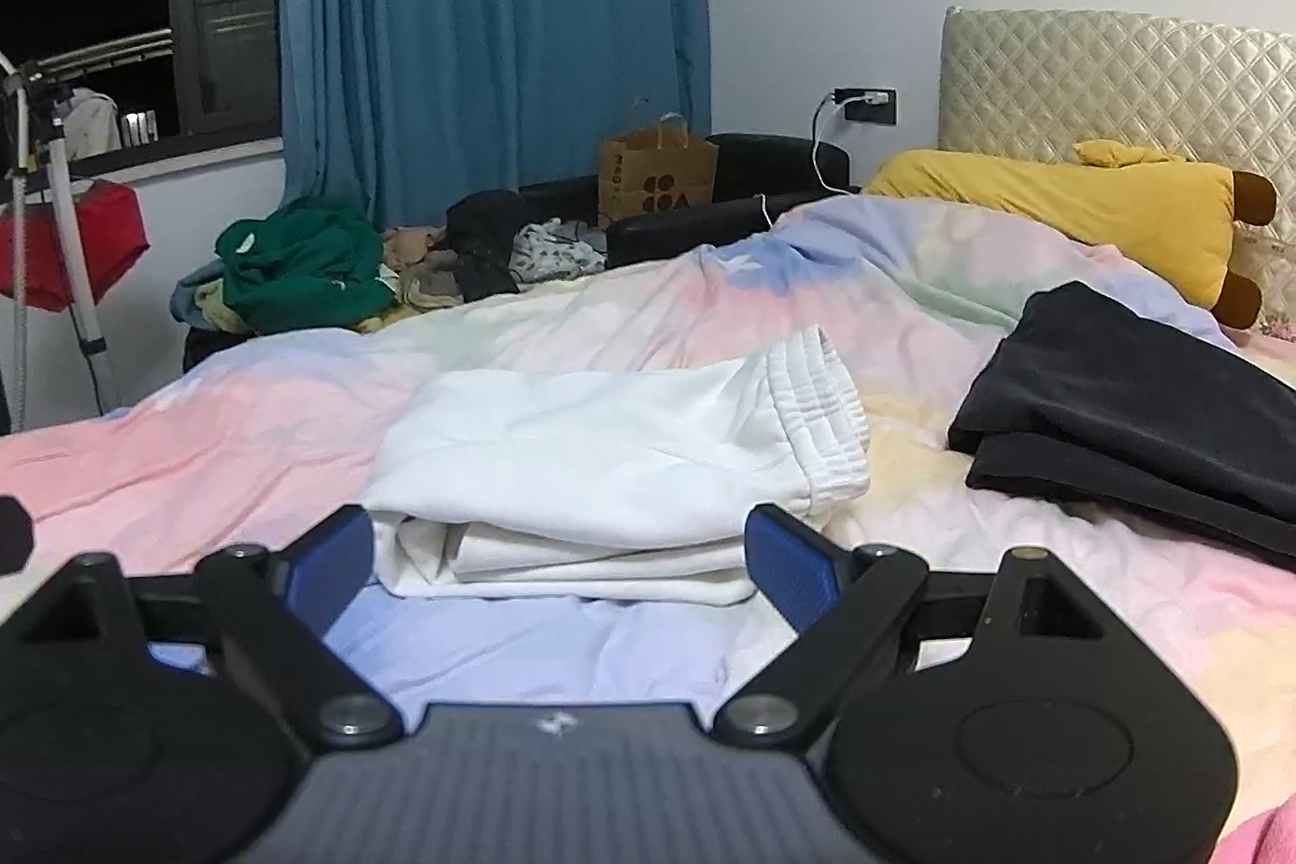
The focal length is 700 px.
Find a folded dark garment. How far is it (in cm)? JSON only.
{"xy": [1138, 416], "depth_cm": 38.4}
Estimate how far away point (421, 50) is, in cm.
193.7
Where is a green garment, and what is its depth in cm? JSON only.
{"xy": [297, 266], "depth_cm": 153.2}
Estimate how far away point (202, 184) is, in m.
1.810
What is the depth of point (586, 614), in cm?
38.5
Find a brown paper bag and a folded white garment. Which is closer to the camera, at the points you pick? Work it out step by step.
Brown paper bag: pixel (657, 173), depth ≈ 215.8 cm
Folded white garment: pixel (615, 467), depth ≈ 43.0 cm
Comparison: 43.0 < 215.8
Closer: folded white garment
